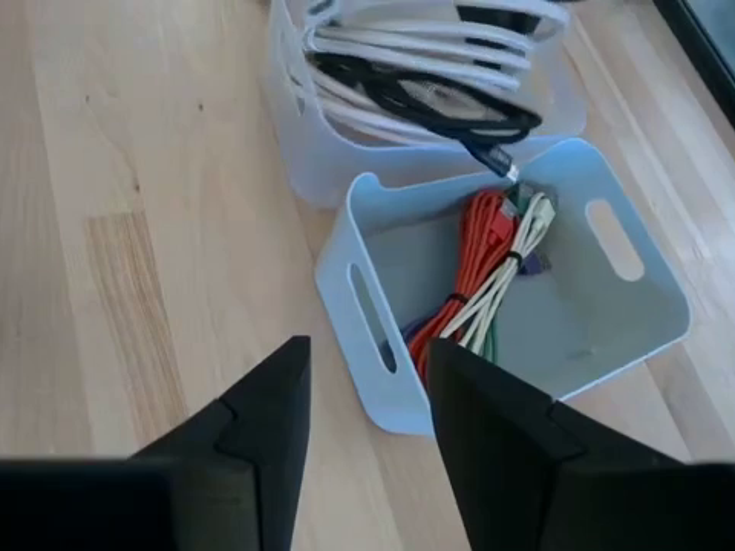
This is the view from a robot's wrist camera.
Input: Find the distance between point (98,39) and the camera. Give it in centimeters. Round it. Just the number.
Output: 31
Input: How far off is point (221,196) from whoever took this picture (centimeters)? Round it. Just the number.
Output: 30
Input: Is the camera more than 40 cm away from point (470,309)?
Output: no
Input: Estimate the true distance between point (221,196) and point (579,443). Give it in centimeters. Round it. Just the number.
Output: 27
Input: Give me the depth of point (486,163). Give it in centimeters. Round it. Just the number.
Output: 30
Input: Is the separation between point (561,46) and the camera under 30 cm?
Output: no
